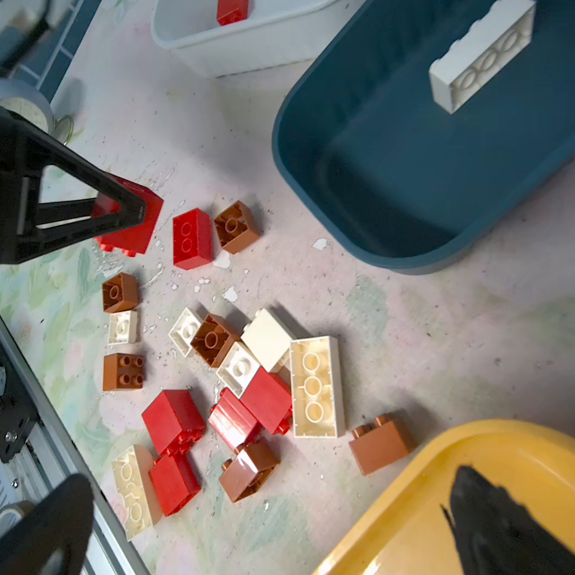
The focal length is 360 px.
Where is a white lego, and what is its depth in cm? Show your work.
Position in the image: (481, 52)
Endpoints: (467, 32), (501, 68)
Span in the image = √((501 − 467)² + (68 − 32)²) = 50 px
Real span ≈ 3.6 cm
Depth = focal length × real span / span in the image = 360 × 3.6 / 50 = 25.9 cm
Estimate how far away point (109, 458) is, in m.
0.366
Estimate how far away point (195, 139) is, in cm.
40.8
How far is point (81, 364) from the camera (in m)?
0.419
